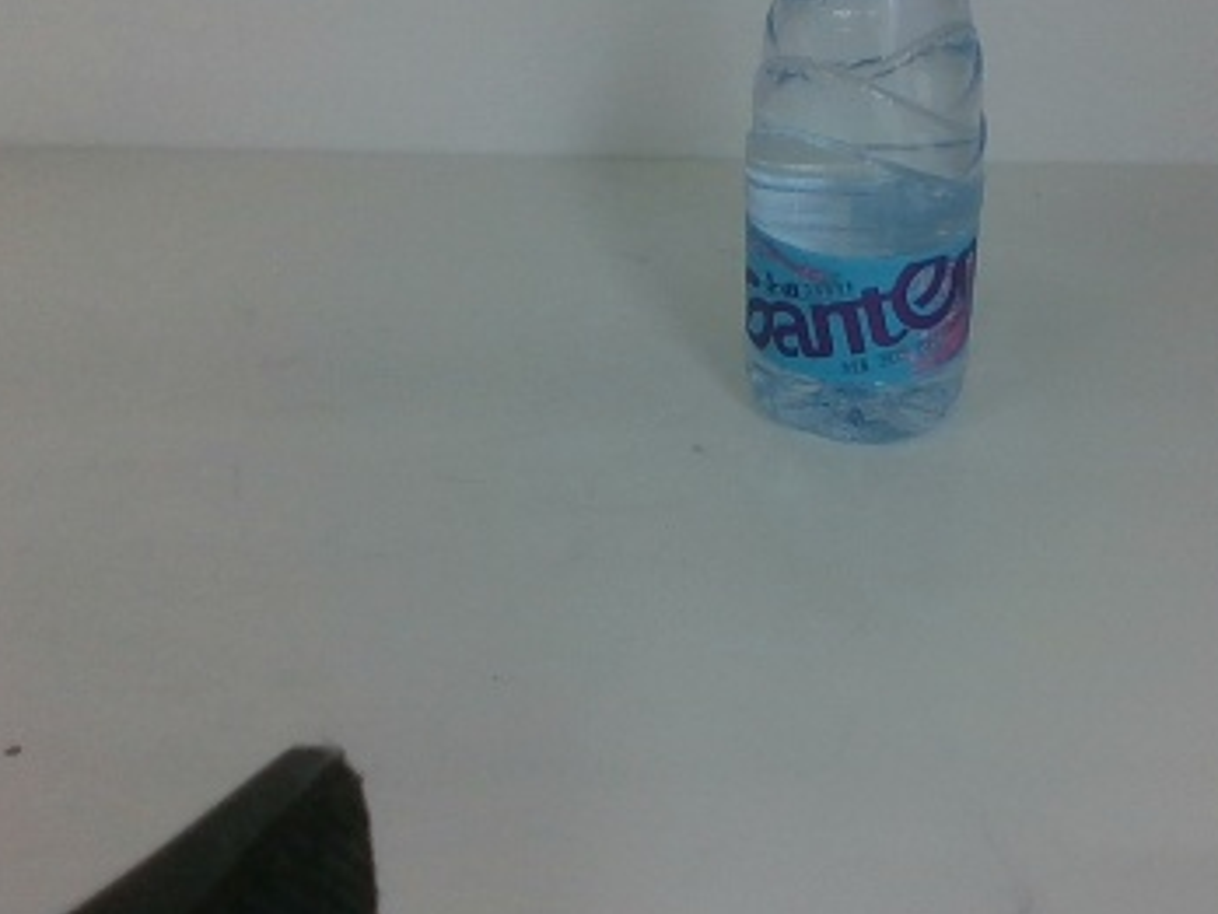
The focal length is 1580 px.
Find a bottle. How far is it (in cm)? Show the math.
Pixel: (862, 155)
Opposite edges: (754, 122), (981, 122)
Span in the image = 981 - 754 = 227 px
Physical span ≈ 6.1 cm
Depth = focal length * physical span / span in the image = 1580 * 6.1 / 227 = 42.5 cm
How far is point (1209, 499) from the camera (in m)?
0.437
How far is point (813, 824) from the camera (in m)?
0.329
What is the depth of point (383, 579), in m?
0.404
